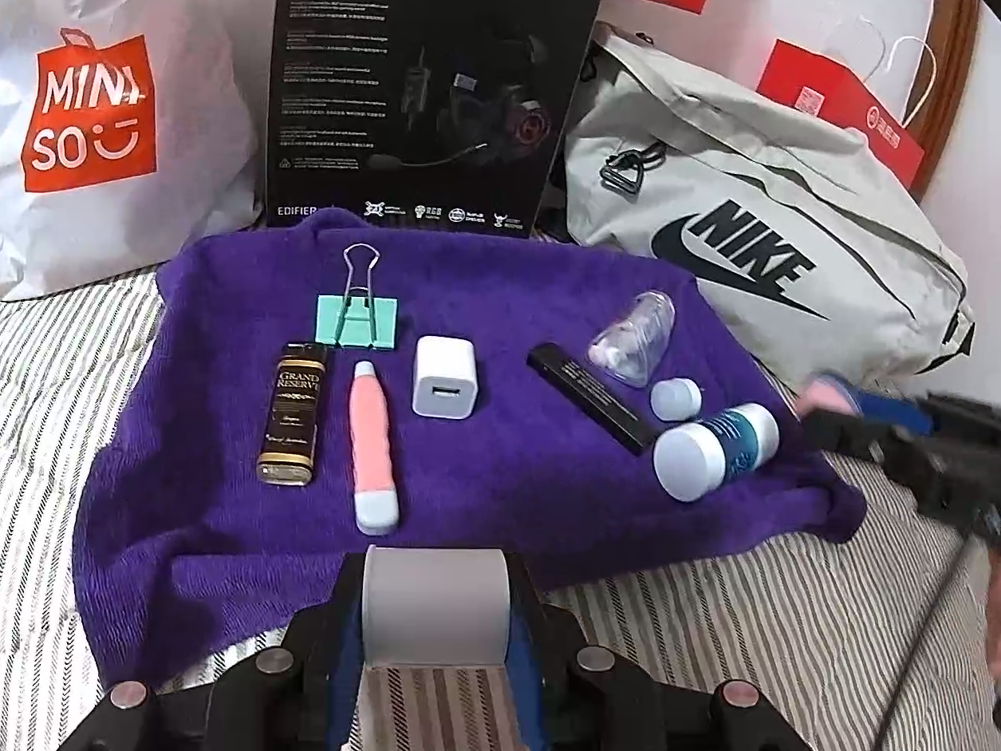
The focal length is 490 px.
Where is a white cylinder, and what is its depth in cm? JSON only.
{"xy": [432, 606], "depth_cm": 9.9}
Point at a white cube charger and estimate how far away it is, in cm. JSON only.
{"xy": [446, 387], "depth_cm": 21.5}
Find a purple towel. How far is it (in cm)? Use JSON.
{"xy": [193, 556], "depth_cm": 13.6}
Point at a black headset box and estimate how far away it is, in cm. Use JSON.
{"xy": [428, 59], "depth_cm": 24.4}
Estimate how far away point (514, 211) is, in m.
0.35
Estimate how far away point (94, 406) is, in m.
0.21
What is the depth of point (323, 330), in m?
0.24
